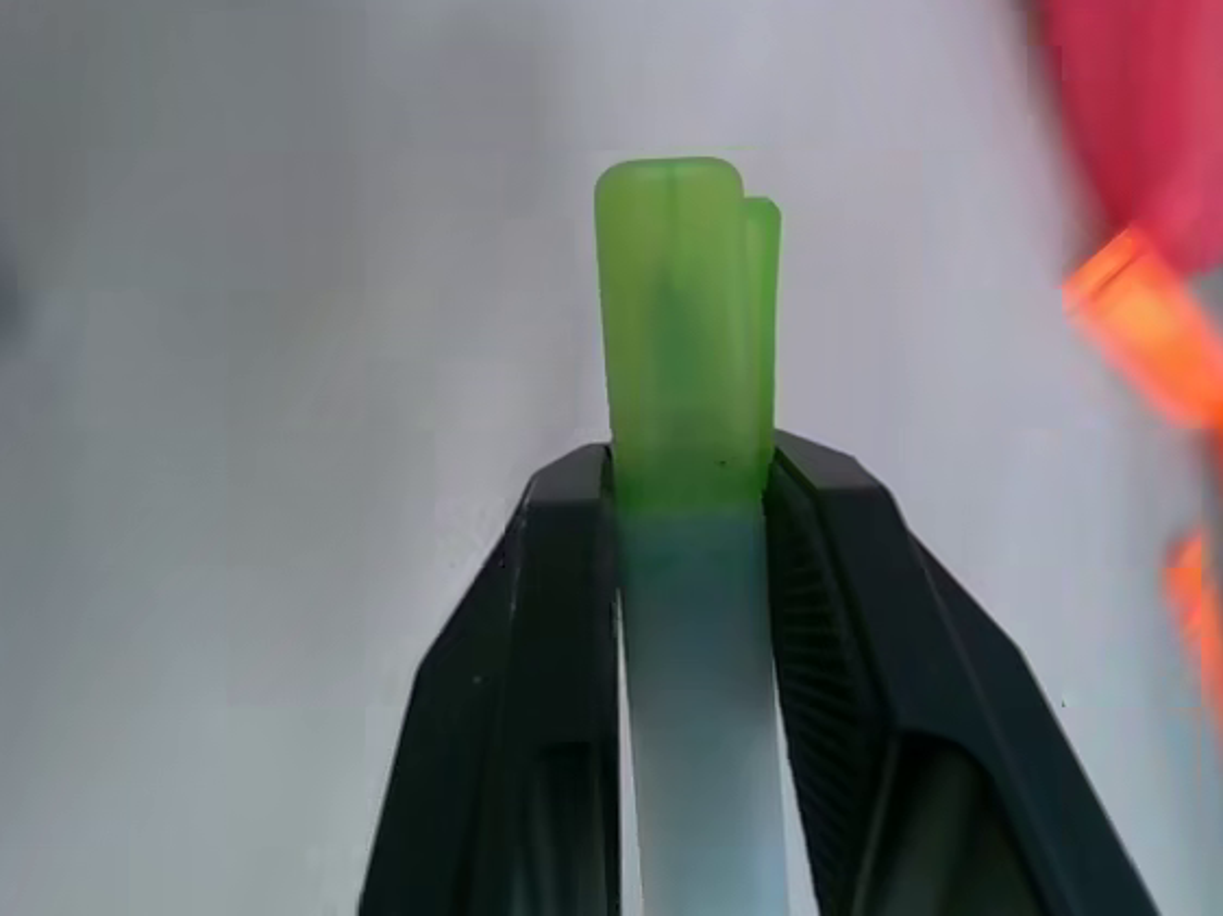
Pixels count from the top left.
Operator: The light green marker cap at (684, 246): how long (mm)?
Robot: It's 34mm long.
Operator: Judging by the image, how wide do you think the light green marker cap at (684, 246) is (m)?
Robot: About 0.017m across.
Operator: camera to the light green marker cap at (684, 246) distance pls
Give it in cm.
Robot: It's roughly 8.2cm from the lens.
